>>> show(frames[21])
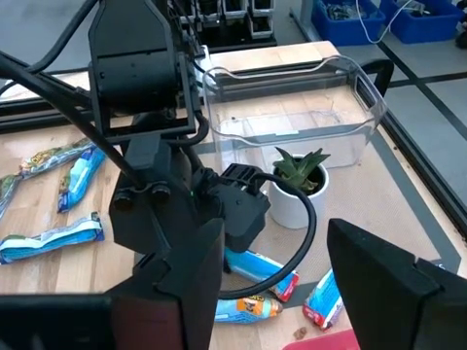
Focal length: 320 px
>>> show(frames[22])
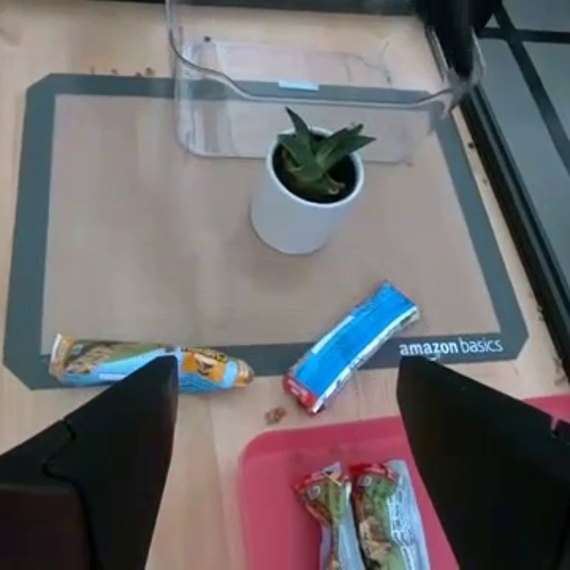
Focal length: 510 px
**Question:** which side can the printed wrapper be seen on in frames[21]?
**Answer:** Right

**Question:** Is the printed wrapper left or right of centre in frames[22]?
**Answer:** Left

